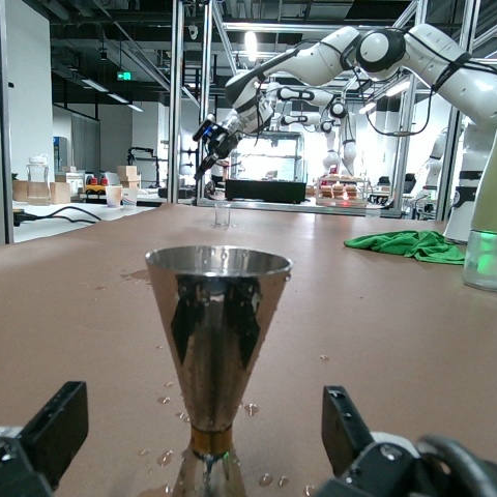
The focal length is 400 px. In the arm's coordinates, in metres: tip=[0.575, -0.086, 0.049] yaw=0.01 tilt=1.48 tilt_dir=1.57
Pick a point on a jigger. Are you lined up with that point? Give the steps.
Jigger: pixel (218, 322)
Spot straight below the gripper: (205, 445)
Error right in the image ≈ 0.005 m
Error up in the image ≈ -0.021 m (measured parallel to the ground, though from here the point appears above the landing spot)
Image right, in the arm's axes = (cos(yaw), sin(yaw)) = (cos(0.01), sin(0.01)) = (1.000, 0.010)
Image up, in the arm's axes = (-sin(yaw), cos(yaw)) = (-0.010, 1.000)
Move = error right · image right + error up · image up = 0.005 · (1.000, 0.010) + (-0.021) · (-0.010, 1.000) = (0.005, -0.021) m
Goal = tip + move = (0.575, -0.086) + (0.005, -0.021) = (0.580, -0.107) m
Distance to move = √(0.005² + (-0.021)²) = 0.022 m
Lined up (within 0.02 m)? 0.022 ≥ 0.02, so no
